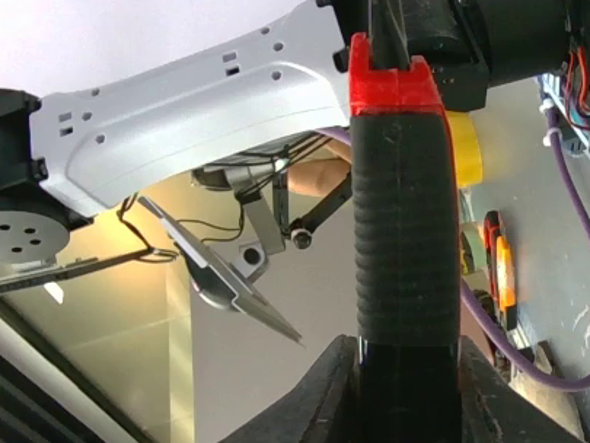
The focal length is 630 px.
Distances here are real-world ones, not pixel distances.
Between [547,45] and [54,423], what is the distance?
3739 millimetres

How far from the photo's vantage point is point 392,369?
102mm

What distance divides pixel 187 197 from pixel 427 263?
0.81 meters

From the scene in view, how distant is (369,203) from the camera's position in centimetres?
10.3

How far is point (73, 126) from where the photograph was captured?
15.55 inches

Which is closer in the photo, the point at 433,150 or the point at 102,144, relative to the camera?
the point at 433,150

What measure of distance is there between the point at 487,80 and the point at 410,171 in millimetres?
299

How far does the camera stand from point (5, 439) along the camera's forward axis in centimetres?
320.2

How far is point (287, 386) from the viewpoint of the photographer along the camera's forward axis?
2.28 metres

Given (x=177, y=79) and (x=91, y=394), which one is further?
(x=91, y=394)

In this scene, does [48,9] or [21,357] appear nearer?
[48,9]

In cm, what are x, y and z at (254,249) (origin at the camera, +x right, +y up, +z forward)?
(-5.6, -4.3, 95.0)

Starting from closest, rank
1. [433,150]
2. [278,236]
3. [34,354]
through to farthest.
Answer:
1. [433,150]
2. [278,236]
3. [34,354]

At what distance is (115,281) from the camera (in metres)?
3.34

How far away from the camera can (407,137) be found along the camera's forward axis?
0.10 meters

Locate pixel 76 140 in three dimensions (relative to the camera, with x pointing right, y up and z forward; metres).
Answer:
(-0.122, 0.045, 0.390)

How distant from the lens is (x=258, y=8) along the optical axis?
0.70 metres

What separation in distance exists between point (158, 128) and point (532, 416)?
328 millimetres

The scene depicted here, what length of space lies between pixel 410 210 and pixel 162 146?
1.017 feet

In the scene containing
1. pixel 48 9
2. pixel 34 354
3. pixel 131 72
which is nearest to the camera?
pixel 48 9

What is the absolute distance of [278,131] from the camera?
15.58 inches

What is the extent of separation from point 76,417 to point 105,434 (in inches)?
10.32

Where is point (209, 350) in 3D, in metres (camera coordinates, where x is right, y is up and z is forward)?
(-0.322, -0.501, 2.506)
